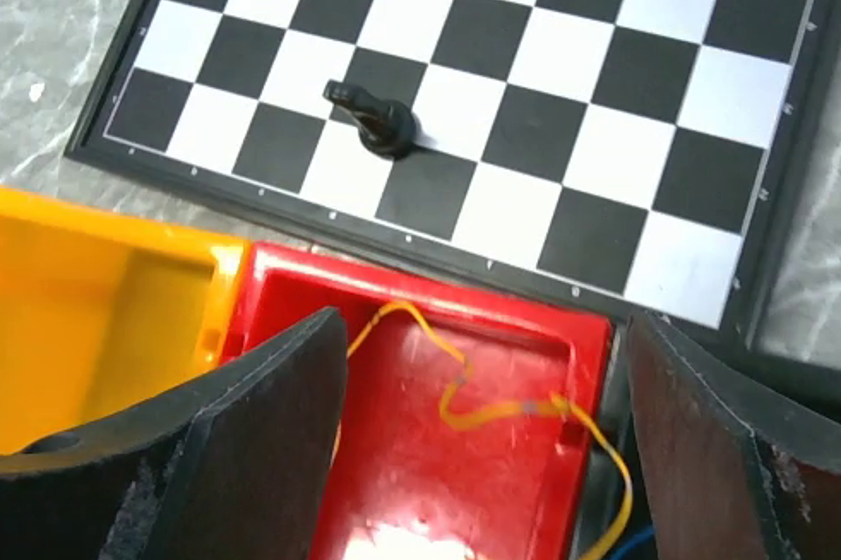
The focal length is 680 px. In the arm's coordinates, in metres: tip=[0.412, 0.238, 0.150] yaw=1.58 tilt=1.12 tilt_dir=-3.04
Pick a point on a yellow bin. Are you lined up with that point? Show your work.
Yellow bin: at (88, 310)
Going straight down, the gripper lands at: (532, 348)
Error right in the image ≈ -0.214 m
Error up in the image ≈ 0.024 m
Image right, in the arm's axes = (cos(yaw), sin(yaw)) = (cos(1.58), sin(1.58)) = (-0.009, 1.000)
Image up, in the arm's axes = (-sin(yaw), cos(yaw)) = (-1.000, -0.009)
Move = error right * image right + error up * image up = -0.214 * (-0.009, 1.000) + 0.024 * (-1.000, -0.009) = (-0.022, -0.214) m
New position = tip + move = (0.412, 0.238) + (-0.022, -0.214) = (0.390, 0.024) m
Distance to move = sqrt((-0.022)^2 + (-0.214)^2) = 0.215 m
Lined up (within 0.02 m)? 0.215 >= 0.02, so no
